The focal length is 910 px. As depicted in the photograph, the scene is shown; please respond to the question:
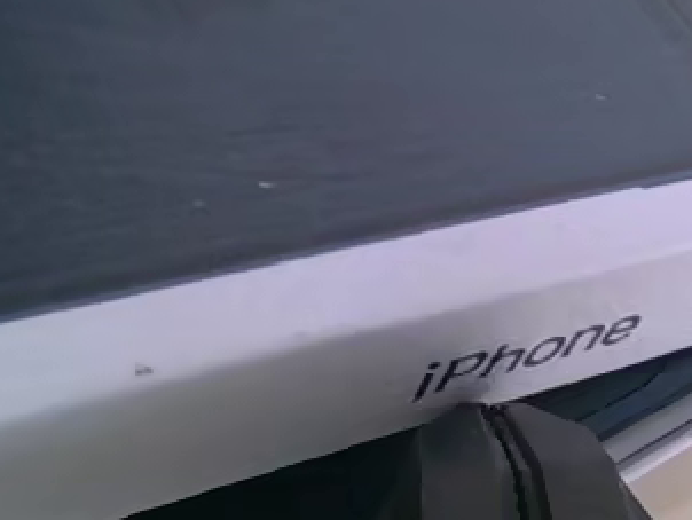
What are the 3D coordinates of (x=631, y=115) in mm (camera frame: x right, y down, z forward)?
(33, -17, 105)

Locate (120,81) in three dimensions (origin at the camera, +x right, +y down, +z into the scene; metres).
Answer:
(-0.021, -0.017, 0.091)

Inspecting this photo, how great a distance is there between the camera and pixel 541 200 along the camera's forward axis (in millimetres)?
93

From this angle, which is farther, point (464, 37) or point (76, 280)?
point (464, 37)

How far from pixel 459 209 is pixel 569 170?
15 mm

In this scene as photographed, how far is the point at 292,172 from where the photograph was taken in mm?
88

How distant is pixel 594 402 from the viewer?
0.413ft

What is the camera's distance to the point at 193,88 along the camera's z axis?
0.302 feet

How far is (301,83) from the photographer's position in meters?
0.096

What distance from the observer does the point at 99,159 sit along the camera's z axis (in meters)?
0.084

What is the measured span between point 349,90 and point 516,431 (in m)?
0.039

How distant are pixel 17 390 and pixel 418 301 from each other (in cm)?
3.5

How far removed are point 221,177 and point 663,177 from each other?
4.8 cm

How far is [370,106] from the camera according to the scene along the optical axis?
96mm

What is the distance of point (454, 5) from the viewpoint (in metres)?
0.111

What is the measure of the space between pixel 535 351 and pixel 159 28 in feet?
0.168

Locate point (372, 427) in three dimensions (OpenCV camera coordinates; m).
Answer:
(0.003, 0.018, 0.093)

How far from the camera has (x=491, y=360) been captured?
93mm
